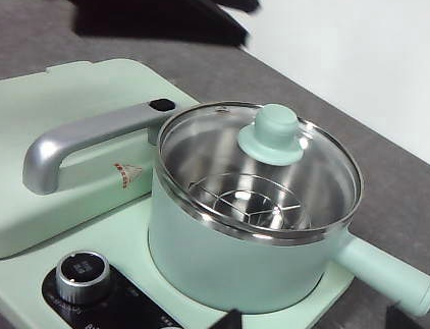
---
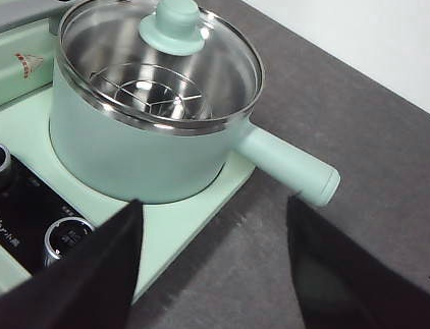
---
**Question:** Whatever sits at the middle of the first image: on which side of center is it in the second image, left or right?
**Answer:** left

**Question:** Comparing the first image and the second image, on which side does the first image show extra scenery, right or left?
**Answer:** left

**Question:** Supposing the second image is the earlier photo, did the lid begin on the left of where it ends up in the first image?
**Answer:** yes

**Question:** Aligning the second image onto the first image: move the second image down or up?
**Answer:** down

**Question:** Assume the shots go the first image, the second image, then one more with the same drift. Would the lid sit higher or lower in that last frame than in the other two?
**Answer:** higher

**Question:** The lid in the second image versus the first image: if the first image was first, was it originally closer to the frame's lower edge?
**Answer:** yes

